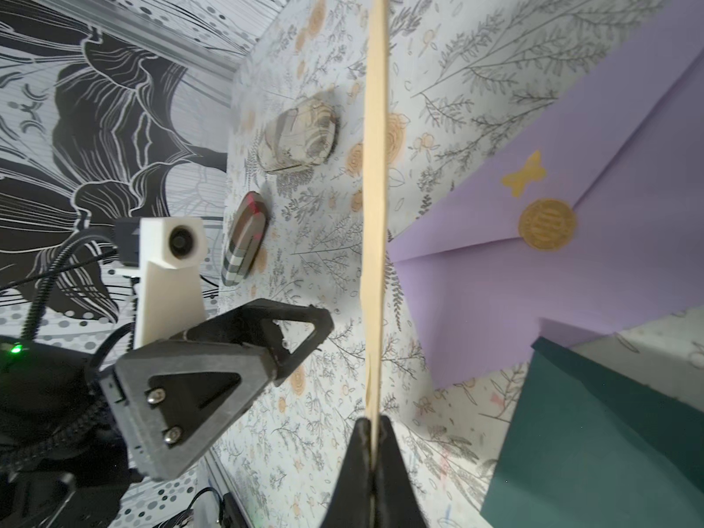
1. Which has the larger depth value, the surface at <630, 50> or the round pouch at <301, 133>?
The round pouch at <301, 133>.
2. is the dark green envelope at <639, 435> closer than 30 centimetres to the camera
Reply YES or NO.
YES.
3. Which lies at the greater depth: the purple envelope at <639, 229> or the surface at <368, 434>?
The purple envelope at <639, 229>.
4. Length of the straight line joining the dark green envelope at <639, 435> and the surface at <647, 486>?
~1.9 centimetres.
